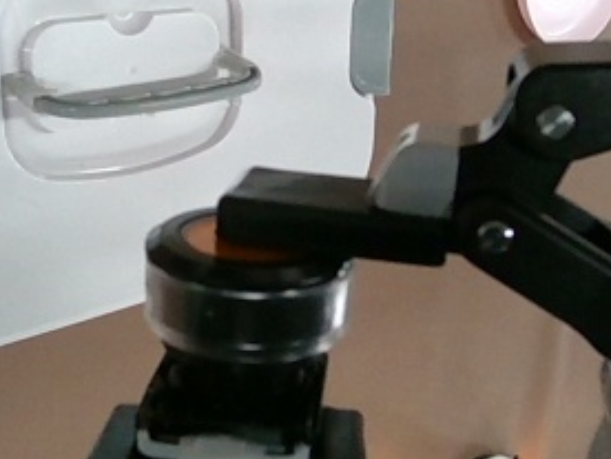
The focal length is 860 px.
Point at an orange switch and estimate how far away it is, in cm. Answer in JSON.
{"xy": [242, 289], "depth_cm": 12.1}
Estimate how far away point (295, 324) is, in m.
0.122
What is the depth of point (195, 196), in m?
0.435
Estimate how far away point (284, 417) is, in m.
0.125
